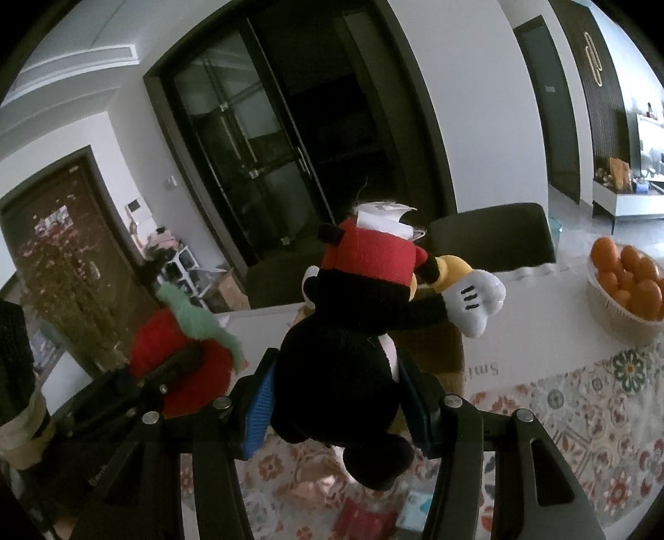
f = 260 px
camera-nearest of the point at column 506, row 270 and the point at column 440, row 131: the point at column 506, row 270
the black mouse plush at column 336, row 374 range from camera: 9.0 cm
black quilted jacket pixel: not in frame
